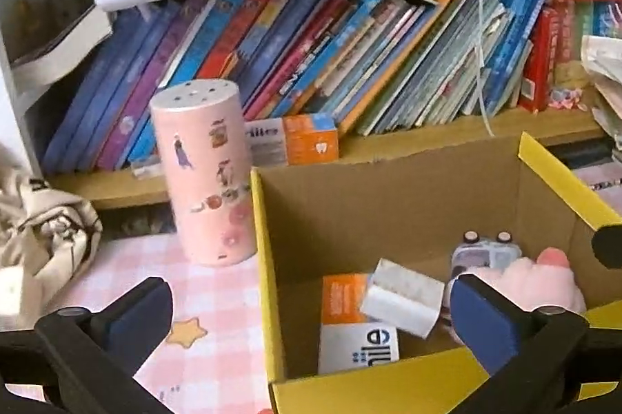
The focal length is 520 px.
Question: If this shot were displayed unmirrored, unlike a selfie preview, is the pink plush toy on the right or left of the pink cylinder at <198, 117>?
Answer: right

Question: With y measured upward from the image's bottom edge, is the y of the pink cylinder at <198, 117> greater than the y of the pink plush toy?
Answer: yes

Question: Is a leftward move in the image the correct choice for getting from the pink cylinder at <198, 117> to the pink plush toy?
Answer: no

